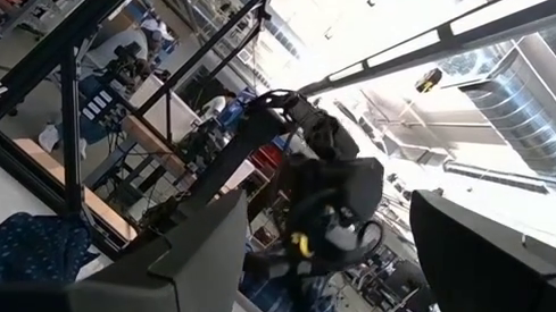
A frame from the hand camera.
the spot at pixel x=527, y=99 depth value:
2.34 metres.
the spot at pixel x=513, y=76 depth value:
2.30 metres.
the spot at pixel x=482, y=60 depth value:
2.30 metres.
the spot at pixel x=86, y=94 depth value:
2.65 metres.
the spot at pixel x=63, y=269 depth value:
0.41 metres.
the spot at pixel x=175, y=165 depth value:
2.61 metres.
